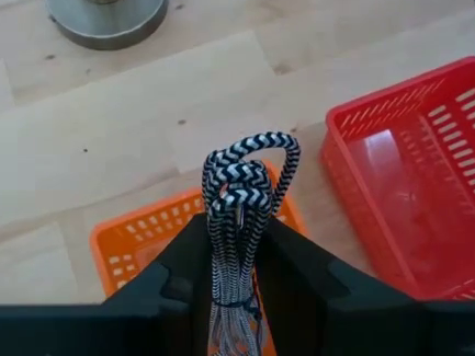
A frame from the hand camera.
**Question:** By how much, and which way, is the red basket @ (432, 154) off to the side of the gripper?
**Answer:** Right by 16.8 centimetres

**Question:** Is the gripper going to be short of the red basket @ (432, 154) even after moving 9 centimetres in the direction it points? (Y/N)
**Answer:** Y

